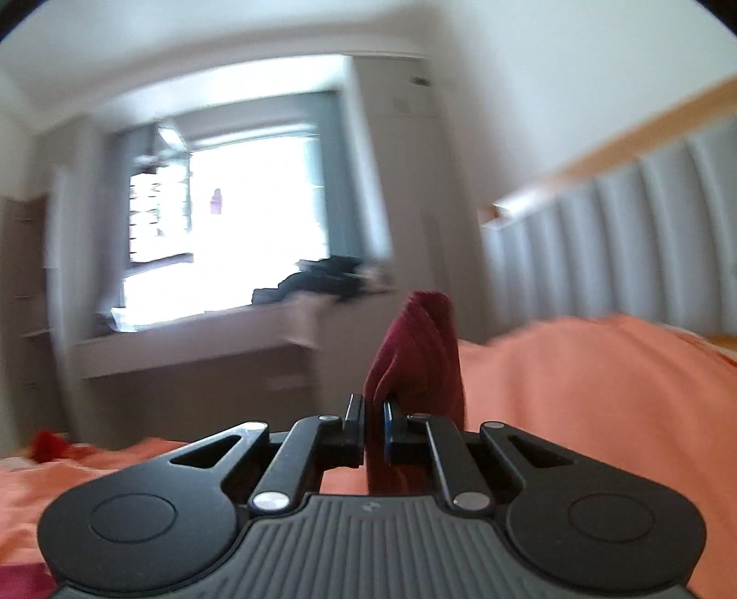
> Please compare point (342, 43) and point (179, 269) and say which is nearer to the camera.
Point (342, 43), by the look of it.
> Give the depth of point (627, 268) relative to the camera. Answer in feet.
2.2ft.
> Point (451, 261) is less than 4ft from camera, true? Return a boolean.
false
> Okay, how far behind point (468, 95) does point (121, 257) sit (feet)?
About 0.8ft further away.
